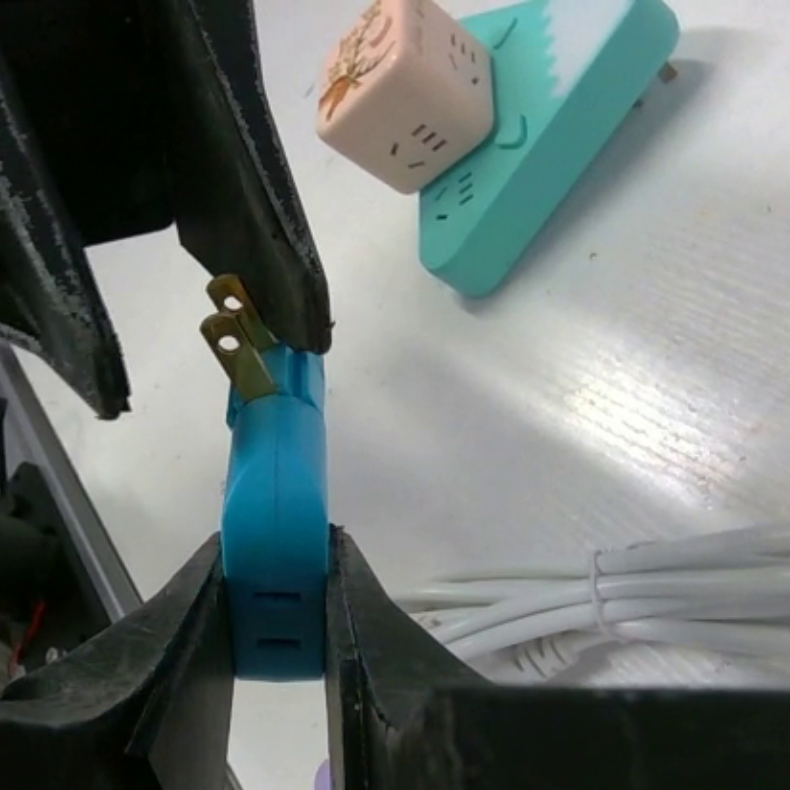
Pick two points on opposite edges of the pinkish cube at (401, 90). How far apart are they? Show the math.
Physical span ≈ 7.7 cm
Edge pixels: (340, 39), (472, 149)
Span in the image = √((472 - 340)² + (149 - 39)²) = 172 px
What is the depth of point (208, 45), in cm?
12.2
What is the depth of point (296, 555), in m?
0.12
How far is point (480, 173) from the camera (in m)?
0.33
